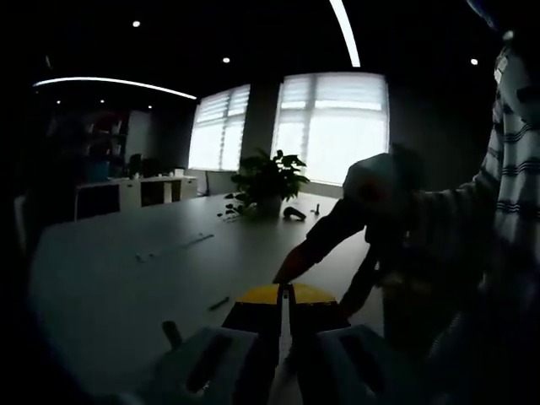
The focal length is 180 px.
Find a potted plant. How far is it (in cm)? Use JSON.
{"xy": [267, 180], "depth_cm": 92.0}
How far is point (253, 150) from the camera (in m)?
2.920
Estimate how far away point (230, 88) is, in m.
3.021
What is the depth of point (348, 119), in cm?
221.3
